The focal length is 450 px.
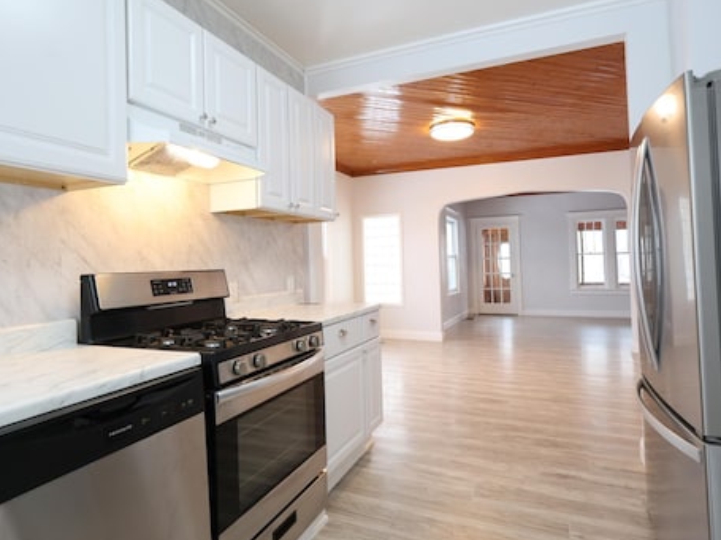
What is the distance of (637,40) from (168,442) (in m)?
2.97

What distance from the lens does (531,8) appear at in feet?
8.39

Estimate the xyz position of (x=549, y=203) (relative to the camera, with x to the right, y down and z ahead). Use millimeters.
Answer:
(3842, -1372, 9280)

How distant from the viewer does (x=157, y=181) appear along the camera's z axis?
2147mm

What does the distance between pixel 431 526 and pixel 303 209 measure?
1775mm

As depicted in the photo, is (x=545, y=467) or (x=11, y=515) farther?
(x=545, y=467)

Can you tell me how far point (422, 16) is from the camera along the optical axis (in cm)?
258

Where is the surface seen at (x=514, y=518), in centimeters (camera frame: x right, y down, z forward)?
(73, 117, 220)

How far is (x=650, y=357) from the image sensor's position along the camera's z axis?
1779 mm

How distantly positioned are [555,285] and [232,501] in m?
8.92

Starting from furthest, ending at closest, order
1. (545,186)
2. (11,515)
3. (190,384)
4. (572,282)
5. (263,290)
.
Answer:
1. (572,282)
2. (545,186)
3. (263,290)
4. (190,384)
5. (11,515)

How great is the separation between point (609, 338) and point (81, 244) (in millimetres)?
6876

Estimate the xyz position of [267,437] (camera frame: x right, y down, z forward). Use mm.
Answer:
(-358, 637, 1747)

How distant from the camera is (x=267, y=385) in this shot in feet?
5.54

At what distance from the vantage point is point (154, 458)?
125cm

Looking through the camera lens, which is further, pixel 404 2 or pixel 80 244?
pixel 404 2

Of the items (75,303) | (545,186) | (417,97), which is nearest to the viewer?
(75,303)

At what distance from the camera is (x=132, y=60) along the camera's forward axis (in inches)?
62.6

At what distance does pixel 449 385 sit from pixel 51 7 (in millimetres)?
4043

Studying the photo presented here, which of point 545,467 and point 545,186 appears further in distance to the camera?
point 545,186

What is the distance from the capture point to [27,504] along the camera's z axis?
0.97 m

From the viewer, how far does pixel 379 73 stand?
302 centimetres

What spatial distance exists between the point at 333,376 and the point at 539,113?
3327mm
